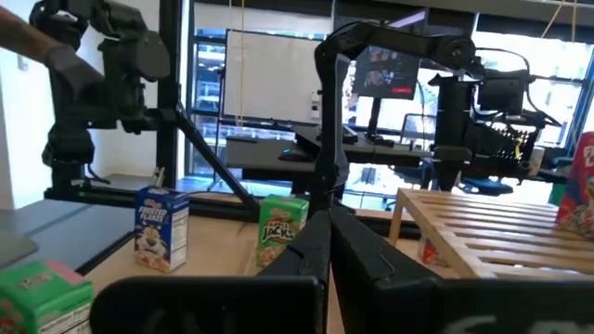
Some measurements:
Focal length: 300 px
Query: Which is closer: the point at 289,206, the point at 67,152?
Result: The point at 289,206.
Query: Which is closer: the point at 471,91, the point at 473,25?
Result: The point at 471,91.
Query: Which is closer: the point at 199,81, the point at 453,316?
Result: The point at 453,316.
Query: Next, the distance between the point at 471,91 and the point at 453,316.
Result: 58.0cm.
Query: Work out how far the point at 65,162 is from the camera's viewpoint.
Result: 69.3cm.
Query: Distance between the point at 67,152 and the point at 65,162 please
Result: 3.8cm.
